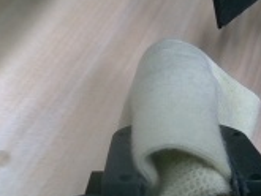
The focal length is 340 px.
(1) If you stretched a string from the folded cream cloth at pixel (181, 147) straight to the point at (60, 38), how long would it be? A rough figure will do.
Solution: They're about 11 cm apart.
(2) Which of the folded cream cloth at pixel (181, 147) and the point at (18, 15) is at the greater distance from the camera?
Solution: The point at (18, 15) is more distant.
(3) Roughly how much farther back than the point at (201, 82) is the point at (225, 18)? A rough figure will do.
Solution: 6 cm farther.
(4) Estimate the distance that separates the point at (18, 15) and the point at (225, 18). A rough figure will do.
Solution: Somewhere around 10 cm.
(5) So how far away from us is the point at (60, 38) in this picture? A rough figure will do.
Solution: Approximately 17 cm.
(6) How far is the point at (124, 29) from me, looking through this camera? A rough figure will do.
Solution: Approximately 19 cm.
